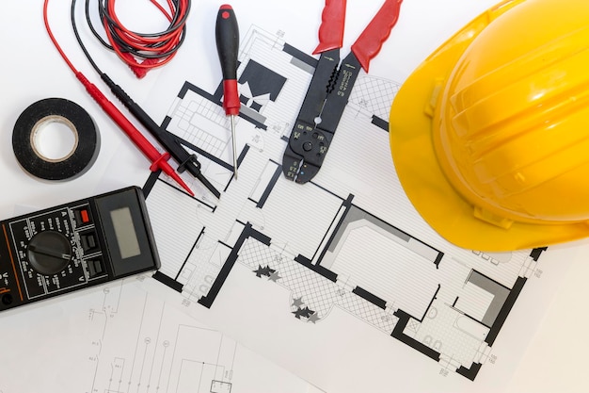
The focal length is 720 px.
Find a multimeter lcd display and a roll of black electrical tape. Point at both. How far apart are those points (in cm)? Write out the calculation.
Multimeter lcd display: at (125, 233), depth: about 57.9 cm
Roll of black electrical tape: at (66, 118), depth: about 60.0 cm
Difference in the image plane: about 10.9 cm
Depth difference = 60.0 - 57.9 = 2.1 cm
Total distance = sqrt(difference in the image plane^2 + depth difference^2) = sqrt(10.9^2 + 2.1^2) = 11.1 cm
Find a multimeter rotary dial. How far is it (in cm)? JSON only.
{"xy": [49, 253], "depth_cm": 57.4}
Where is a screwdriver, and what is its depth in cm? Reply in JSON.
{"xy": [228, 66], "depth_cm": 61.0}
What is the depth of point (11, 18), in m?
0.627
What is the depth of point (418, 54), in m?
0.627
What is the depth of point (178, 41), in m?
0.622
